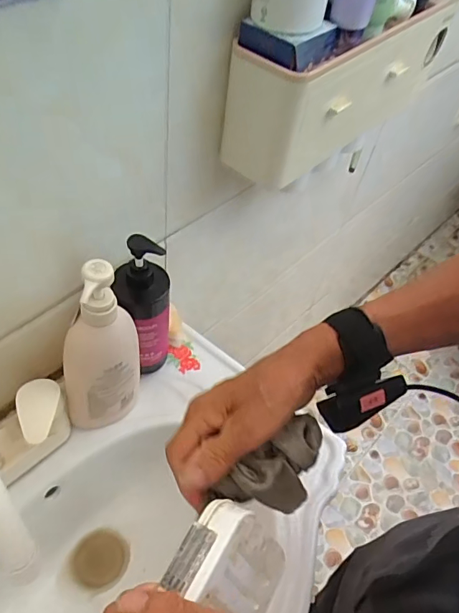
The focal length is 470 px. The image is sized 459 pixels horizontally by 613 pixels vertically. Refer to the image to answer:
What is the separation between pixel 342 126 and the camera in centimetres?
60.8

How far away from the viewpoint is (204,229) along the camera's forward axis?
70.1 cm

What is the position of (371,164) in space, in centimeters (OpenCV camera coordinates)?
(31.4, -31.4, 112.5)

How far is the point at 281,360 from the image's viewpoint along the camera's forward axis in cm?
34.5

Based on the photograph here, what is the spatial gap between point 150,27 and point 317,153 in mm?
241

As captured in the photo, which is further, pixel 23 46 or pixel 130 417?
pixel 130 417

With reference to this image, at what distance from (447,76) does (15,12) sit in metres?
1.17

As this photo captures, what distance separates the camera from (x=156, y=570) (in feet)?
1.95

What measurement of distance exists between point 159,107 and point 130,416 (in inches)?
14.38

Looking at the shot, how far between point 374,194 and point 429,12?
0.67 meters

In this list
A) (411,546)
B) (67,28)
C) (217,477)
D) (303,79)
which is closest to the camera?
(217,477)

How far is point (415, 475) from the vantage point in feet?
4.76

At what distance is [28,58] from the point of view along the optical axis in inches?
14.11

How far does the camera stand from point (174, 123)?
551mm

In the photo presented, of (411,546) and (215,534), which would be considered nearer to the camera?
(215,534)

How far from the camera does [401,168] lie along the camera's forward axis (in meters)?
1.36

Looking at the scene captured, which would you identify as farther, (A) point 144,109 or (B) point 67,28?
(A) point 144,109

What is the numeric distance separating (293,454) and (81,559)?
0.39 metres

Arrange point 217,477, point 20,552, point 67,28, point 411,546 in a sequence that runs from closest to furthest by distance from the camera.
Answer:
point 20,552 < point 217,477 < point 67,28 < point 411,546

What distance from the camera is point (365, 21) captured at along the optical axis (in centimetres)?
52.1

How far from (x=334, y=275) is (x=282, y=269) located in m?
0.47

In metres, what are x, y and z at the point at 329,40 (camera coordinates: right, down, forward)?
(0.100, -0.271, 0.519)

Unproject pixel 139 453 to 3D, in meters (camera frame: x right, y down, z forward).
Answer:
(-0.118, 0.192, 0.587)
